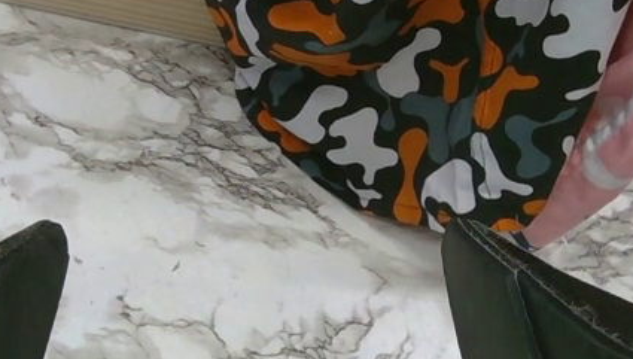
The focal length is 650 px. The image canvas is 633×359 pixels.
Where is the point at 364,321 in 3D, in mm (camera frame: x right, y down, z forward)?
(28, 84, 389)

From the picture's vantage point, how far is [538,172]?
29.8 cm

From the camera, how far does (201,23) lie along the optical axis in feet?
1.43

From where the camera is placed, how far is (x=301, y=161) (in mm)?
421

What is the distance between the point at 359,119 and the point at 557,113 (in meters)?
0.14

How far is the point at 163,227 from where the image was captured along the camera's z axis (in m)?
0.38

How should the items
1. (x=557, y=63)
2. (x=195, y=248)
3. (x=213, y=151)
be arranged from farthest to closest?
(x=213, y=151) → (x=195, y=248) → (x=557, y=63)

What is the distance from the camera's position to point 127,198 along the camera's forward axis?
0.39 m

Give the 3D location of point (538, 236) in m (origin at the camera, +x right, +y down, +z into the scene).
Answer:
(0.112, 0.029, 0.334)

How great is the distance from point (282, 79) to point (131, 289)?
0.509ft

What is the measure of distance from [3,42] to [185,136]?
5.39 inches

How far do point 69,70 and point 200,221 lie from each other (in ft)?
0.45

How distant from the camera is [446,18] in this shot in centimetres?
31.9

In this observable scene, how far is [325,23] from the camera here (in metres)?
0.30

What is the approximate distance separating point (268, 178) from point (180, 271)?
0.09 m

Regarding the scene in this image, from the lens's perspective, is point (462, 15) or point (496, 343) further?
point (462, 15)

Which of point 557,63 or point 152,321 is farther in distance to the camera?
point 152,321

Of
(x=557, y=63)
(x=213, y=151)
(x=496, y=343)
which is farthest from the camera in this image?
(x=213, y=151)

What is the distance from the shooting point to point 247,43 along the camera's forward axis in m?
0.35

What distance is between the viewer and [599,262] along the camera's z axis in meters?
0.45

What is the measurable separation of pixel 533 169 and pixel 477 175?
2.8cm

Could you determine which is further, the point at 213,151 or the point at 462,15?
the point at 213,151

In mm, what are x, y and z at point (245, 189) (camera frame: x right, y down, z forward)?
(-46, 6, 409)
